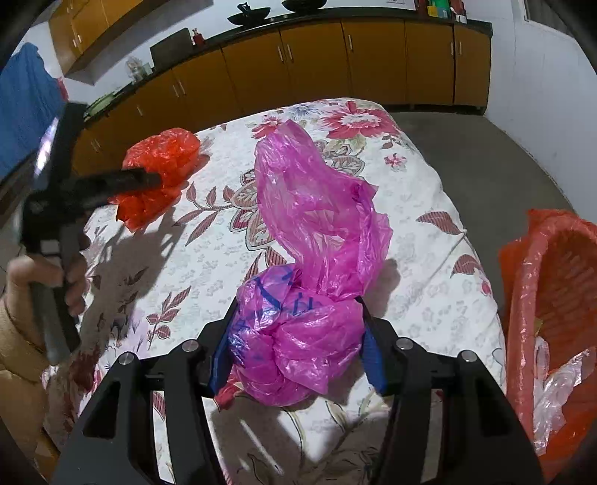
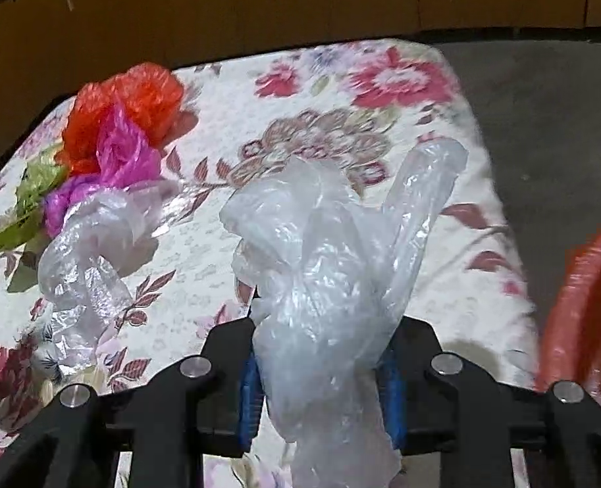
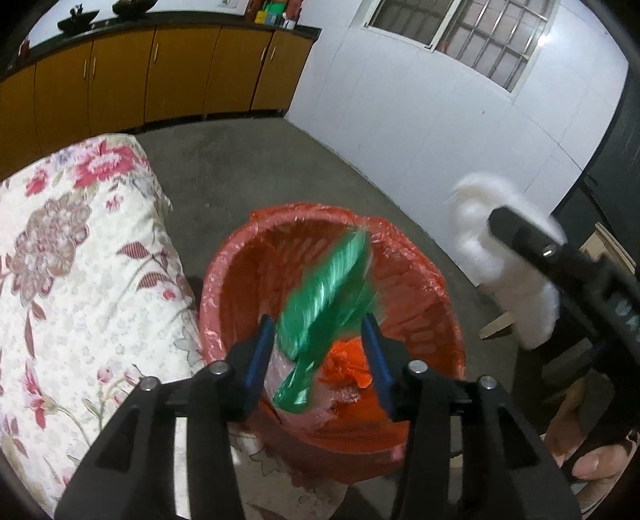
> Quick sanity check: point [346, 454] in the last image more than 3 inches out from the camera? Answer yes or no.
Yes
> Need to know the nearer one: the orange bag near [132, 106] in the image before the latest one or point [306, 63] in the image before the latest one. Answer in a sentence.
The nearer one is the orange bag near [132, 106] in the image before the latest one.
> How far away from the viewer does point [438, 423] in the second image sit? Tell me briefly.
Looks like 2.6 inches.
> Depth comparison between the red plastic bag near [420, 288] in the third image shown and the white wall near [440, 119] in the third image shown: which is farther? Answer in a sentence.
The white wall is further.
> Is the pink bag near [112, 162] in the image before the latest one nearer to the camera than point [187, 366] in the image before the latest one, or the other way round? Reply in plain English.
Going with point [187, 366] in the image before the latest one.
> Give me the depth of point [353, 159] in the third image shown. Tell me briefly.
Close to 61.7 inches.
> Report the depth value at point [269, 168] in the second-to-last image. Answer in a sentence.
That's 12.4 inches.
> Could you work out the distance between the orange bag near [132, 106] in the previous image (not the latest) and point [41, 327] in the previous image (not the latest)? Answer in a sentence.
I'd say 8.1 inches.
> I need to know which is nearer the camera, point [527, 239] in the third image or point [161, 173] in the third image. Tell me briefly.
Point [527, 239] in the third image, I think.
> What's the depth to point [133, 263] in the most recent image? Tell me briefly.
Roughly 6.6 inches from the viewpoint.
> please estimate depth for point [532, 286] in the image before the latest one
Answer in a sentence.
It's 29.2 inches away.
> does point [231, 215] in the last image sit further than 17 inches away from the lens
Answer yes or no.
Yes
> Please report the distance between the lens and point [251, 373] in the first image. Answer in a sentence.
I'd say 3.1 inches.
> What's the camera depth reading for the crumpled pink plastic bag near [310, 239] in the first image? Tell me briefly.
About 3.9 inches from the camera.
